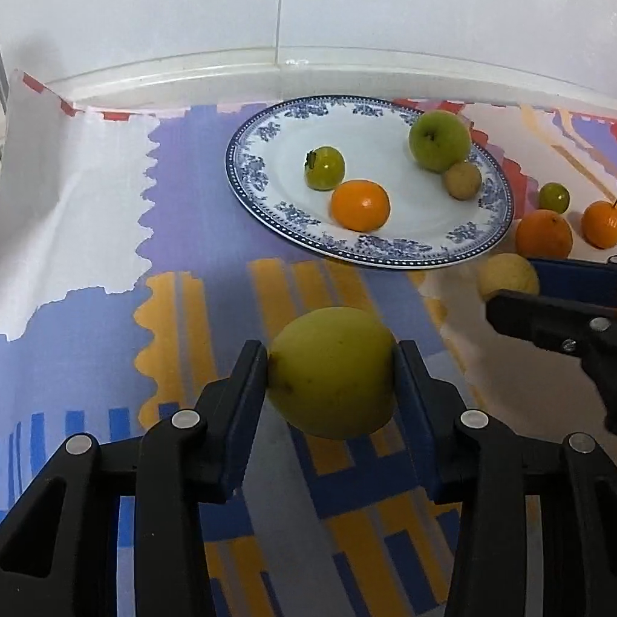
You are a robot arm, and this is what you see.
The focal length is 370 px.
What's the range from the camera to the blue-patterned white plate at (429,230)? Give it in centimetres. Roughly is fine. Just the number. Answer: 23
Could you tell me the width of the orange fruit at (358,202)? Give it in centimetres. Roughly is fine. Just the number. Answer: 3
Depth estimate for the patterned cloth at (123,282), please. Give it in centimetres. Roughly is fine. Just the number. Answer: 18
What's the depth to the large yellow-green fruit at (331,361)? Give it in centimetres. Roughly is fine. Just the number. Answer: 10
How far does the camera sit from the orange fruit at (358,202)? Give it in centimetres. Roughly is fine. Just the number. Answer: 21
